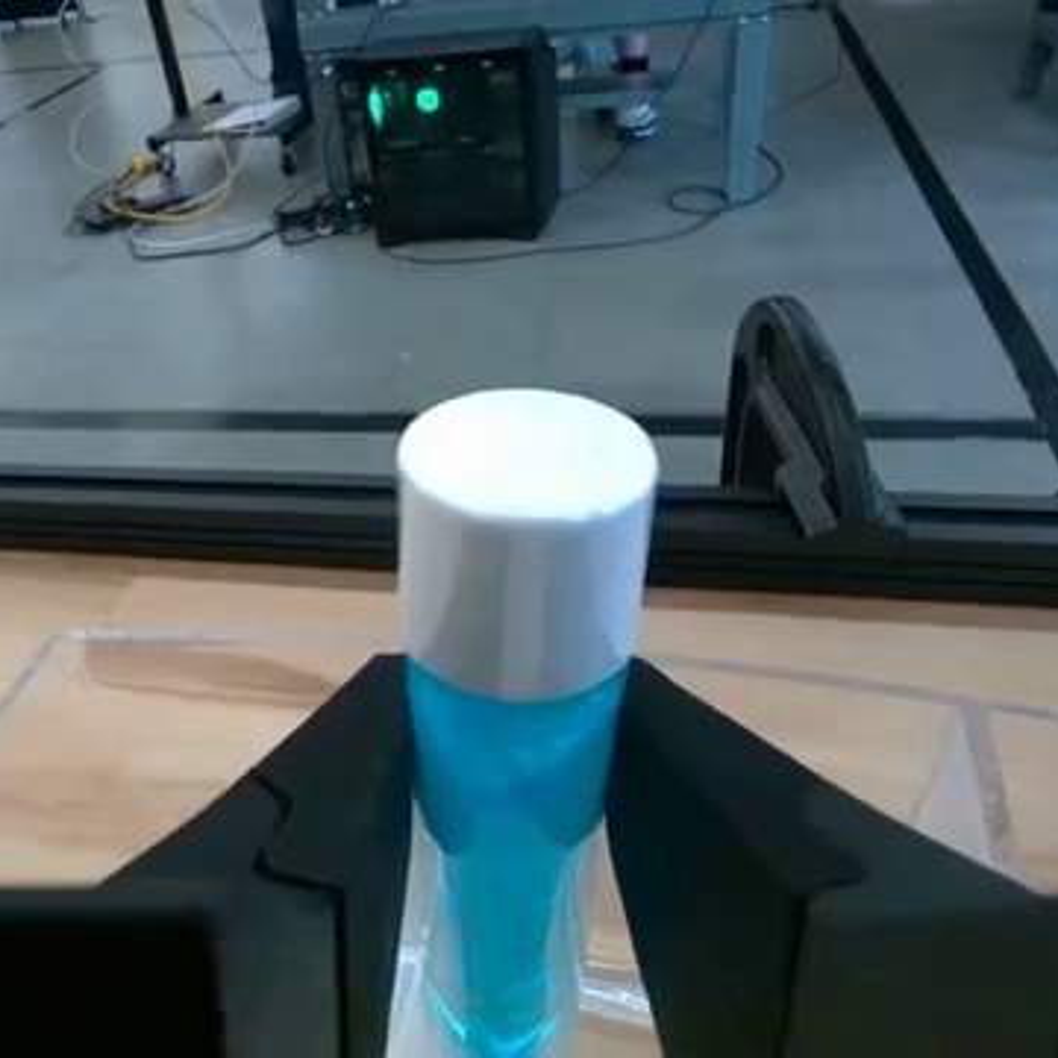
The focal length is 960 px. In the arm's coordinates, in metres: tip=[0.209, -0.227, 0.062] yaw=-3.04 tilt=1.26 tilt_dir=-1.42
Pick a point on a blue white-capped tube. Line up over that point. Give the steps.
Blue white-capped tube: pixel (509, 739)
Where the gripper would land: (507, 695)
Offset right in the picture ≈ 0.000 m
Offset up in the picture ≈ -0.018 m
Picture right, in the arm's axes = (cos(yaw), sin(yaw)) = (cos(-3.04), sin(-3.04)) = (-0.995, -0.101)
Picture up, in the arm's axes = (-sin(yaw), cos(yaw)) = (0.101, -0.995)
Move = offset right * picture right + offset up * picture up = 0.000 * (-0.995, -0.101) + (-0.018) * (0.101, -0.995) = (-0.002, 0.018) m
Target = tip + move = (0.209, -0.227) + (-0.002, 0.018) = (0.207, -0.209) m
Length of the move = sqrt((-0.002)^2 + 0.018^2) = 0.018 m
Already lined up (within 0.02 m)? 0.018 < 0.02, so yes
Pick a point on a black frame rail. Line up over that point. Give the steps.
Black frame rail: pixel (66, 512)
Where the gripper would land: (507, 695)
Offset right in the picture ≈ -0.127 m
Offset up in the picture ≈ 0.155 m
Picture right, in the arm's axes = (cos(yaw), sin(yaw)) = (cos(-3.04), sin(-3.04)) = (-0.995, -0.101)
Picture up, in the arm's axes = (-sin(yaw), cos(yaw)) = (0.101, -0.995)
Move = offset right * picture right + offset up * picture up = -0.127 * (-0.995, -0.101) + 0.155 * (0.101, -0.995) = (0.142, -0.141) m
Target = tip + move = (0.209, -0.227) + (0.142, -0.141) = (0.351, -0.368) m
Length of the move = sqrt(0.142^2 + (-0.141)^2) = 0.200 m
Already lined up (within 0.02 m)? 0.200 >= 0.02, so no
